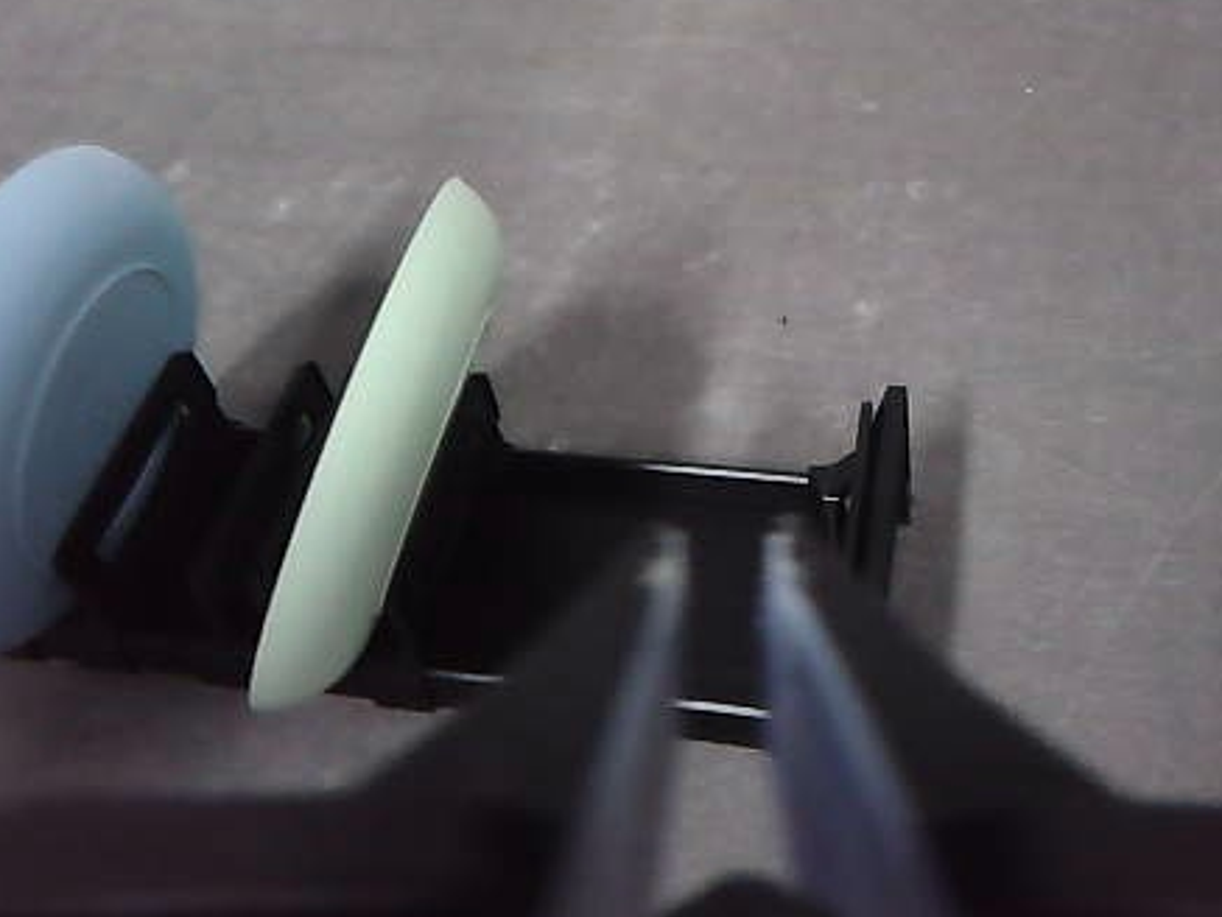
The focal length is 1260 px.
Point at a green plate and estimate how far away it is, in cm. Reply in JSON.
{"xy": [384, 440], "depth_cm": 36.6}
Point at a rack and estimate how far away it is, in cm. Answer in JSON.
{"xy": [650, 485], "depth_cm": 53.5}
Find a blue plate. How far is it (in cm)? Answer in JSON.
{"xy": [20, 401], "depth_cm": 41.5}
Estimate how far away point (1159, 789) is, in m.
0.443
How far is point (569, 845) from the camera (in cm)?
7.7
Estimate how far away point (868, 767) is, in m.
0.085
